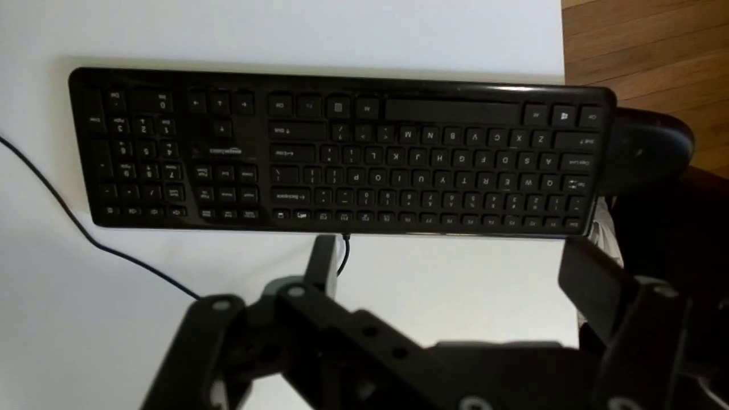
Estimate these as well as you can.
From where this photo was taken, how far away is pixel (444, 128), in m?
About 0.352 m
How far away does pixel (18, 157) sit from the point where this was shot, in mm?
About 373 mm
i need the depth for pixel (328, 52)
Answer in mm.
About 343 mm
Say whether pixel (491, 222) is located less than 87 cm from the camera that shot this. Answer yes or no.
Yes
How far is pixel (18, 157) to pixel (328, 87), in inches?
About 11.2 in
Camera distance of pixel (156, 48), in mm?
About 340 mm
